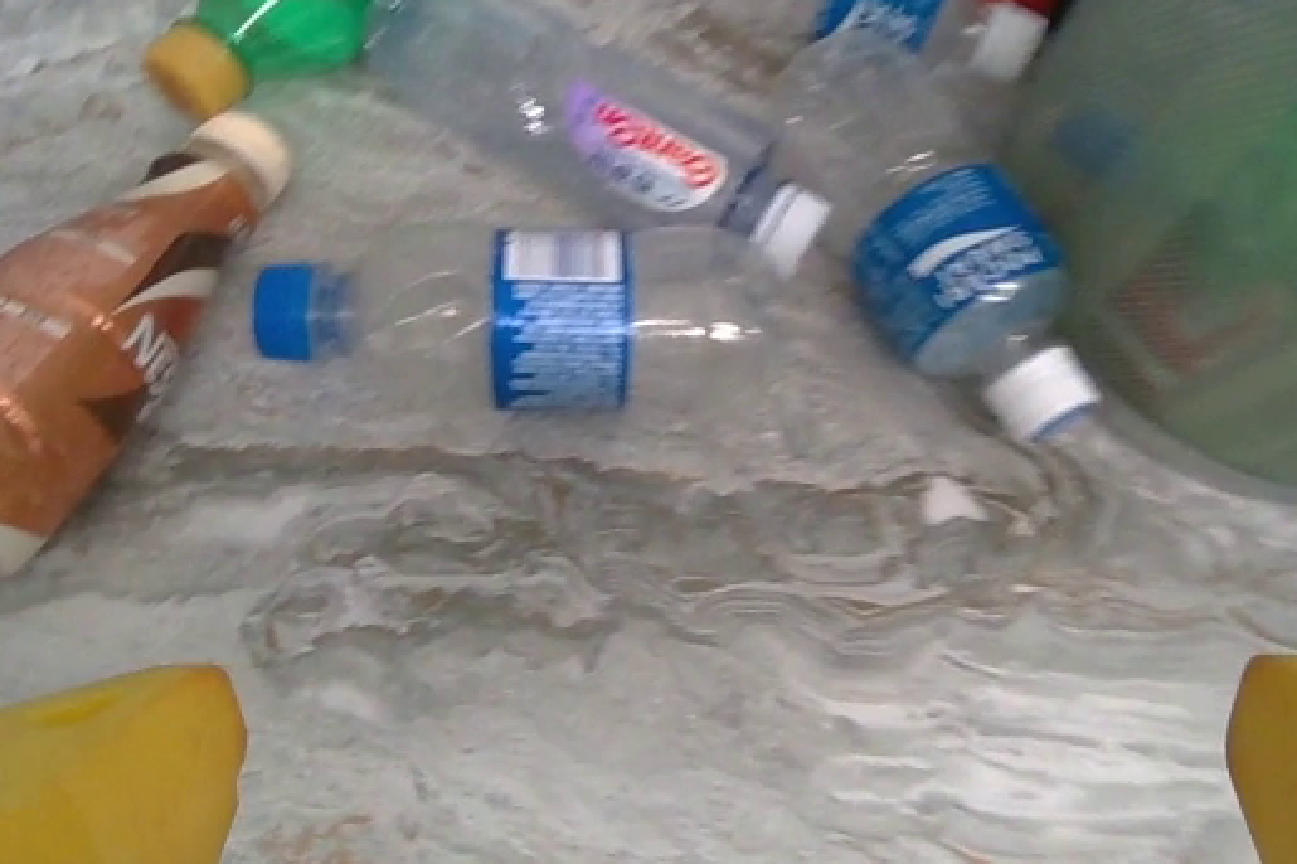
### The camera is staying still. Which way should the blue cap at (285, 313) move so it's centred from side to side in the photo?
right

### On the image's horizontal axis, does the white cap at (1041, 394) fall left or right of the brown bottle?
right

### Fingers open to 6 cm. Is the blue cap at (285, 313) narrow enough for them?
yes

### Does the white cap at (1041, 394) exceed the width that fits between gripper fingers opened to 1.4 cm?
yes

